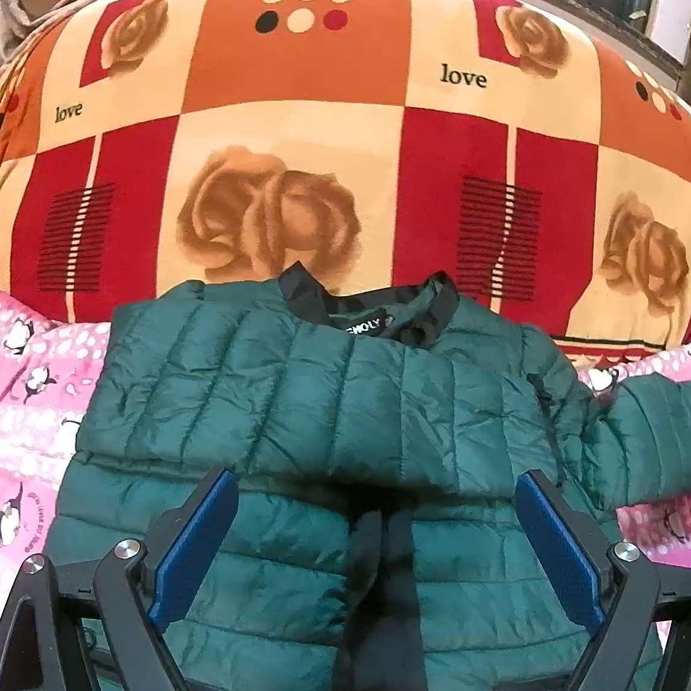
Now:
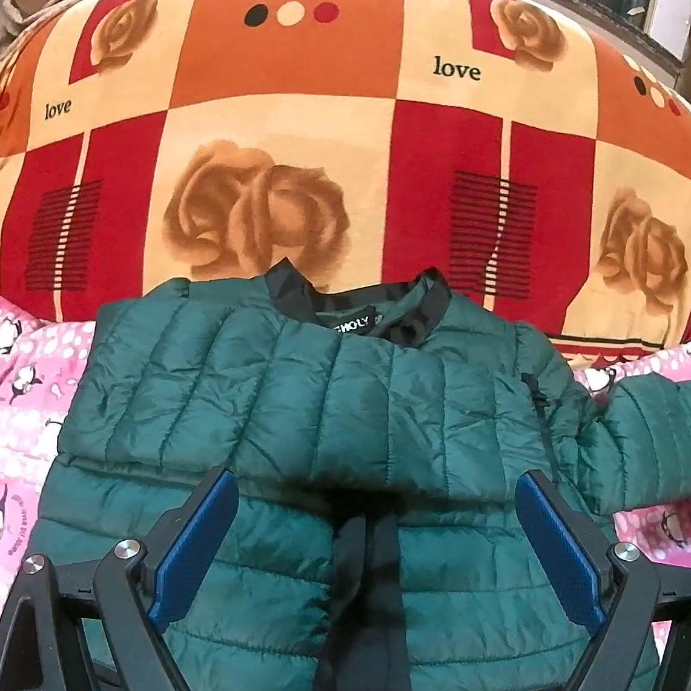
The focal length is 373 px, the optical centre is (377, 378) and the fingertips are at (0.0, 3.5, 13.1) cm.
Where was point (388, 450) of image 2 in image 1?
[402, 447]
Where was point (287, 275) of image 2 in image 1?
[300, 278]
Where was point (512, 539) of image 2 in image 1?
[521, 534]
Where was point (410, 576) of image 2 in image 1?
[425, 567]
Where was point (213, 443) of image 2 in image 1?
[233, 439]
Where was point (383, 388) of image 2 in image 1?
[395, 388]
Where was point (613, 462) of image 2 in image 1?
[617, 460]
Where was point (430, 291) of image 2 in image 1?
[439, 294]
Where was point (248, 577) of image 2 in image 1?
[269, 570]
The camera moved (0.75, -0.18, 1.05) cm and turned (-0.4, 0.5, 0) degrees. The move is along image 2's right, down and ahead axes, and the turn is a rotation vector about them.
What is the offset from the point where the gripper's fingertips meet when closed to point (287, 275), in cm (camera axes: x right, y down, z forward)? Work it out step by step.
Same point in image 1: (300, 278)
Lens distortion: small
Without the rotation = (300, 278) rotated by (0.4, -0.5, 0) degrees = (296, 275)
Parallax in x = 296 - 287 = 9 px, too small to triangulate
Depth ~ 33.3 cm
Right of the camera ~ -8.5 cm
Down from the camera ~ -9.6 cm
Offset = (right, down, depth) - fingertips = (-8.5, -9.6, 33.3) - (0.0, 3.5, 13.1) = (-8.5, -13.1, 20.2) cm
Is that point where the fingertips would close? no
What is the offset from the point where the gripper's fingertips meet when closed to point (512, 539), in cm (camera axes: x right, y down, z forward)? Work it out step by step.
Same point in image 1: (521, 534)
Lens distortion: too large to triangulate
Depth ~ 23.2 cm
Right of the camera ~ 9.5 cm
Down from the camera ~ 11.3 cm
Offset = (right, down, depth) - fingertips = (9.5, 11.3, 23.2) - (0.0, 3.5, 13.1) = (9.5, 7.8, 10.1) cm
Is that point where the fingertips would close? no
